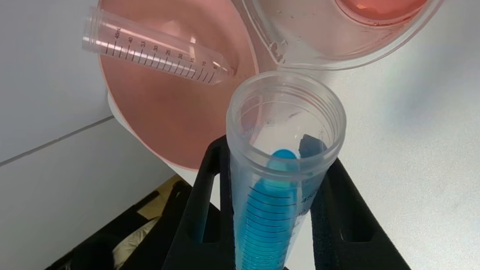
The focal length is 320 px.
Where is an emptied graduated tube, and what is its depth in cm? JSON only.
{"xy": [155, 46], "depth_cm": 22.6}
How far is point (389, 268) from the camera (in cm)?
7.1
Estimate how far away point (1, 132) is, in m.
0.305
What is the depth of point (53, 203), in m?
0.468
